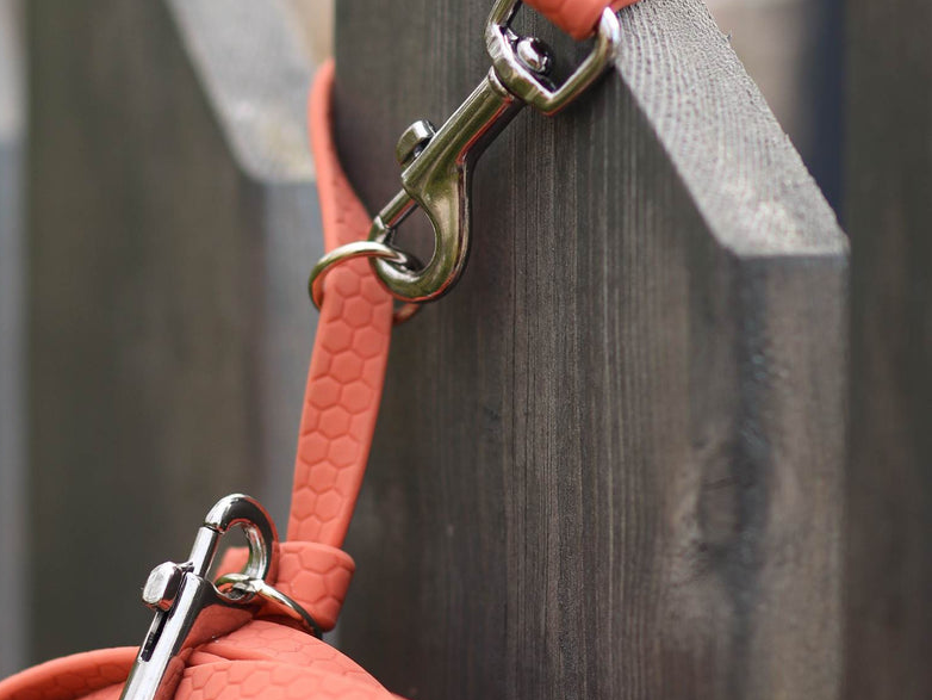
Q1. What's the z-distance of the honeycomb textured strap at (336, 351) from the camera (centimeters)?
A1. 43.7 cm

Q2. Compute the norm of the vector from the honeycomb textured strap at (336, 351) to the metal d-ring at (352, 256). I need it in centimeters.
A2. 2.2 cm

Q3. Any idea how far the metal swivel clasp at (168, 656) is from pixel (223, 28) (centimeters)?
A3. 21.3 cm

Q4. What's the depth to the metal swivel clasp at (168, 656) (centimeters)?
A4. 40.6 cm

